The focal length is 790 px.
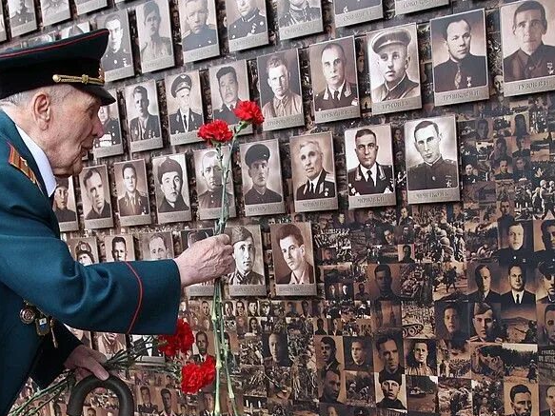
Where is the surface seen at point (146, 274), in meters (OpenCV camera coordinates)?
(-0.31, 0.16, 1.85)

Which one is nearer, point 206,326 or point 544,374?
point 544,374

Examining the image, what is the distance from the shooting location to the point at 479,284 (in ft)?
6.75

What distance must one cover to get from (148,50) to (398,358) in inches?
54.1

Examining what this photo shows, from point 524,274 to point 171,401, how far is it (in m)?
1.47

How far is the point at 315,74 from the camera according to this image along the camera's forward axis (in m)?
2.32

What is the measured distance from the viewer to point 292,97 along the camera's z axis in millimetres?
2375

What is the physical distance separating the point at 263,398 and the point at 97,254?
0.95 metres

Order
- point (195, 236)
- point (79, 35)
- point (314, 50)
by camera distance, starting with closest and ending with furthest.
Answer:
point (79, 35), point (314, 50), point (195, 236)

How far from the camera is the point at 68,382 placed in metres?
2.24

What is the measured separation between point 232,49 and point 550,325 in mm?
1268

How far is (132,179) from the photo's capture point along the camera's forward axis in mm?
2892

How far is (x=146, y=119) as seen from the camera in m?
2.82

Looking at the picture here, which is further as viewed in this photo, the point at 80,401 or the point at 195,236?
the point at 195,236

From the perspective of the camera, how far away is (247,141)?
8.21ft

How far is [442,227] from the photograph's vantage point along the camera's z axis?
2.11m

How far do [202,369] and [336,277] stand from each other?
498 mm

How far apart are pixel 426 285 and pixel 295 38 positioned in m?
0.82

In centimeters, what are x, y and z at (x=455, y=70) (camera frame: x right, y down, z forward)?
(45, -35, 205)

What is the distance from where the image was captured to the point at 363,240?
7.47 feet

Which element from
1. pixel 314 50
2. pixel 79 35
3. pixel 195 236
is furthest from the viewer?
pixel 195 236

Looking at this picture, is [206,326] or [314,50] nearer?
[314,50]

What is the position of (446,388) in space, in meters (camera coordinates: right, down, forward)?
(0.46, 0.49, 2.14)
